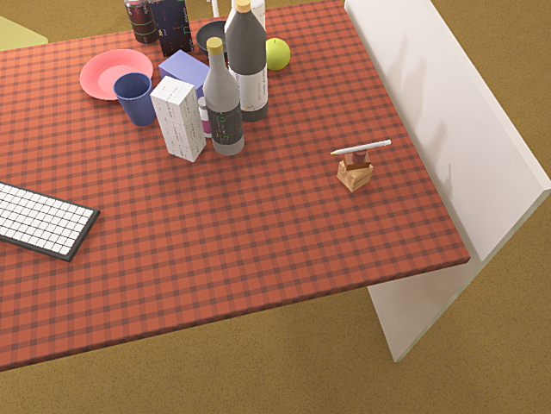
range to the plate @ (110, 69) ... 128.4 cm.
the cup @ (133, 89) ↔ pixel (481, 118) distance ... 80.4 cm.
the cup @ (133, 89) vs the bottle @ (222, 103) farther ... The cup.
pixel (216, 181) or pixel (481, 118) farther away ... Pixel (216, 181).
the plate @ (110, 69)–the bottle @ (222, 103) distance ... 48.6 cm.
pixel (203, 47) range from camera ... 130.6 cm.
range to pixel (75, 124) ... 118.5 cm.
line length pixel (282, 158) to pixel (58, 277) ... 55.7 cm.
